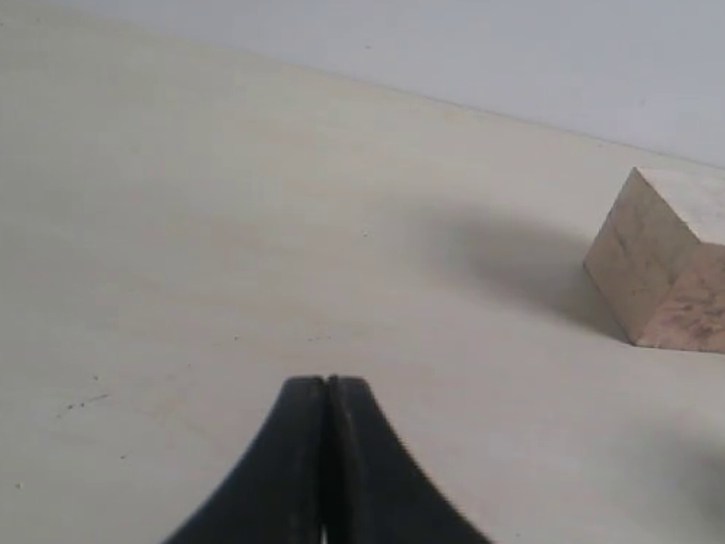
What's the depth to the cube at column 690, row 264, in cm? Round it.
39
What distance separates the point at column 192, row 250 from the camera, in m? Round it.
0.42
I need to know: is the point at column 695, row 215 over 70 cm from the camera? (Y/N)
N
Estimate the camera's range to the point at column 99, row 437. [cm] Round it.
31
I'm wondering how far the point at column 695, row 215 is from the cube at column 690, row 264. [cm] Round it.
3
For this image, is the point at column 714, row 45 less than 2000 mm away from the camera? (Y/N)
Y
